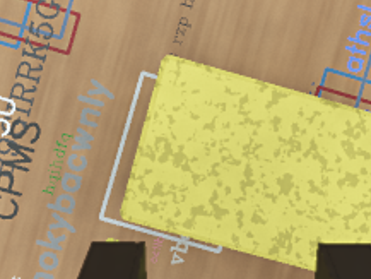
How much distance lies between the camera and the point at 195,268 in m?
0.250

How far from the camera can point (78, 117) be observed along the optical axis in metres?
0.250

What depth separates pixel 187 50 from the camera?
25.2 centimetres

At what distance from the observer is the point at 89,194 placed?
0.249 meters

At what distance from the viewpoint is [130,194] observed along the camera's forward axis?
21.3 centimetres

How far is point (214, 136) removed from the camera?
21.5 cm

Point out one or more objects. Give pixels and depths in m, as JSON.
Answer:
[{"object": "sponge", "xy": [260, 165], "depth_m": 0.215}]
